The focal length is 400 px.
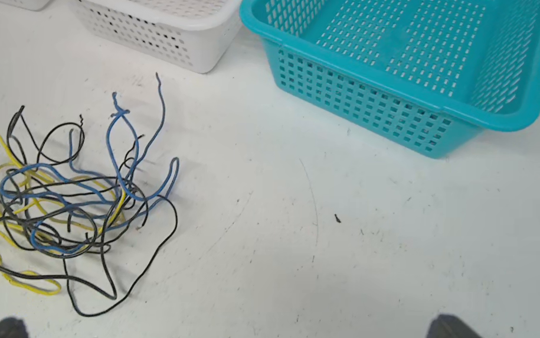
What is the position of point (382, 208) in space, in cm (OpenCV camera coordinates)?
(9.7, 3.0, 38.5)

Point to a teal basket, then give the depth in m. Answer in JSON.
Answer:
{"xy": [409, 33], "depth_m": 0.496}

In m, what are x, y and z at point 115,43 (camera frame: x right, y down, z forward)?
(-0.207, -0.158, 0.492)

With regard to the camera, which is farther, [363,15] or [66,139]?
[363,15]

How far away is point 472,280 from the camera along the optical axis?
1.167 feet

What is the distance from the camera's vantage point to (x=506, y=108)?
0.35 meters

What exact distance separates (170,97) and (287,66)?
0.15 metres

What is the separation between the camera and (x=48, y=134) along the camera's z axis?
41.5 centimetres

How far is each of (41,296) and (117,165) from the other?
0.408 feet

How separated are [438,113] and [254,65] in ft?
0.73

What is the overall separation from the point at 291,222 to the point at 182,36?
0.21 m

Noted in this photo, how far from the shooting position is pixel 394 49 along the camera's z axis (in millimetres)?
483

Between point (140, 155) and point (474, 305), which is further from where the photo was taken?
point (140, 155)

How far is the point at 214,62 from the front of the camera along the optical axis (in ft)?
1.52

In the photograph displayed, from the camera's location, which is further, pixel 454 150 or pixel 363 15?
pixel 363 15

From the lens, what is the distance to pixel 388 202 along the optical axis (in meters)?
0.39

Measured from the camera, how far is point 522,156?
419 millimetres

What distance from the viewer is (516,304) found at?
0.35 metres
